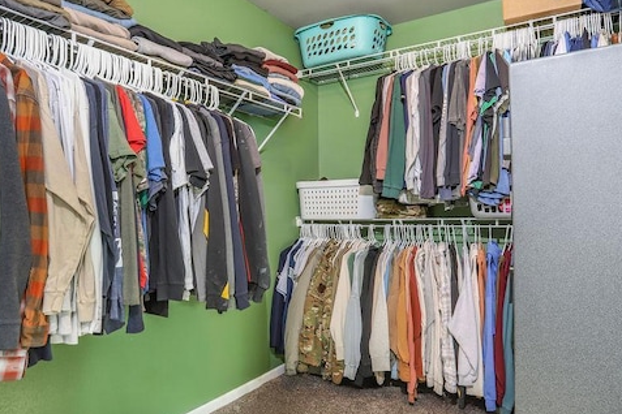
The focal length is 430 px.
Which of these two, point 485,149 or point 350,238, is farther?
point 350,238

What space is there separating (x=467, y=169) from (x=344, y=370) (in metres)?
1.33

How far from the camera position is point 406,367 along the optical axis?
96.7 inches

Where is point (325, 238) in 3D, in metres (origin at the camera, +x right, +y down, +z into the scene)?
(0.09, 0.22, 3.00)

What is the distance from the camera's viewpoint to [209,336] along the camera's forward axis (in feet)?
7.73

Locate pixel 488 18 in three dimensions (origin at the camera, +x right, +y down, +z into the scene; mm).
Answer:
(1096, -1168, 2878)

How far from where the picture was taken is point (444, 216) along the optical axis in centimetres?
293

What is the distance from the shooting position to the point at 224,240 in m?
1.62

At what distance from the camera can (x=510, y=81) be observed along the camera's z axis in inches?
39.7

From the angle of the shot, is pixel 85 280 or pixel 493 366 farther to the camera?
pixel 493 366

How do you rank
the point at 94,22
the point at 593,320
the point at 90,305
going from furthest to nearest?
the point at 94,22 → the point at 90,305 → the point at 593,320

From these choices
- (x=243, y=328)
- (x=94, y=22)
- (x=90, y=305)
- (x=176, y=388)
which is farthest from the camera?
(x=243, y=328)

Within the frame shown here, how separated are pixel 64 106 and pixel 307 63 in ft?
6.77

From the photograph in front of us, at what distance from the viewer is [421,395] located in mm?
2586

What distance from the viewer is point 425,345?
247cm

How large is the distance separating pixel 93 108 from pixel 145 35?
0.55m

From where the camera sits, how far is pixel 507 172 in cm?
225

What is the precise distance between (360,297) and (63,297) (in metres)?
1.82

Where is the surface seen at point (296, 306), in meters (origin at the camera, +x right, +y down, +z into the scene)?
(-0.09, 0.63, 2.71)

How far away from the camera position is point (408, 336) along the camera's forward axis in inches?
96.4

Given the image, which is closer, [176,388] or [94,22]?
[94,22]

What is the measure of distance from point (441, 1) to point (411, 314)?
1.93 meters

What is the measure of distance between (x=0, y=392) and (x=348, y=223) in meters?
2.18
